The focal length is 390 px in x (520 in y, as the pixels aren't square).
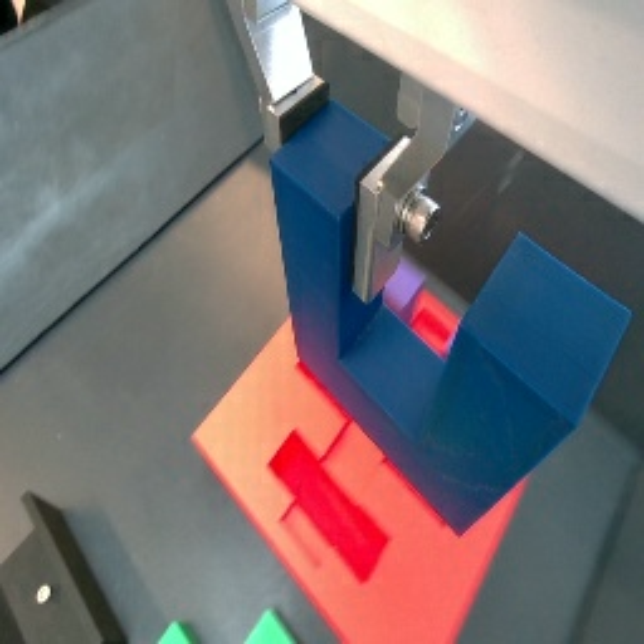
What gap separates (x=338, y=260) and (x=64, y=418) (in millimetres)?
396

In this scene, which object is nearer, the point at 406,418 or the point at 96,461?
the point at 406,418

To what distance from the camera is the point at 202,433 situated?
341 millimetres

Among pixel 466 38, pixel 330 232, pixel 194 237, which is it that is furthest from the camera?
pixel 194 237

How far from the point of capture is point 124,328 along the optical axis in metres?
0.45

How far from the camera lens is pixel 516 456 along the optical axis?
0.365ft

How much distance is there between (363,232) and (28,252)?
459mm

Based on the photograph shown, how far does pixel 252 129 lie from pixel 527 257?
1.736 feet

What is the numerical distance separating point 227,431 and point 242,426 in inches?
0.52

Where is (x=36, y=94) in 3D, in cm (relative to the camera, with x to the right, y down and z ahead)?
(-31.1, -19.1, 43.5)

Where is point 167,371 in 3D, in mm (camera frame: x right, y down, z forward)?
(-160, 40, 425)

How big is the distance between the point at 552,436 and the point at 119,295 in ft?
1.56

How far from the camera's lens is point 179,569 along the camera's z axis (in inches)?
13.64

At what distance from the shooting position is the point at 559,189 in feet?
1.11

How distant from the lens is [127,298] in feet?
1.53

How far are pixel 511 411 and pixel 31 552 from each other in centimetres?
41.5

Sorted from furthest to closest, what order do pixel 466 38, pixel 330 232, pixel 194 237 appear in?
1. pixel 194 237
2. pixel 330 232
3. pixel 466 38

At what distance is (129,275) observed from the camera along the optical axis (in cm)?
47.9

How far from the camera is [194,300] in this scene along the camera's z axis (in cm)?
46.2

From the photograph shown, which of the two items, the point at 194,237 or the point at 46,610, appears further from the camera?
the point at 194,237

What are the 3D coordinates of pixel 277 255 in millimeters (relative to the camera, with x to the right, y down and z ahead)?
(-46, -62, 488)

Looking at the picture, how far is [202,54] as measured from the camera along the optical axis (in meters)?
0.53

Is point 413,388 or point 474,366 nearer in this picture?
point 474,366
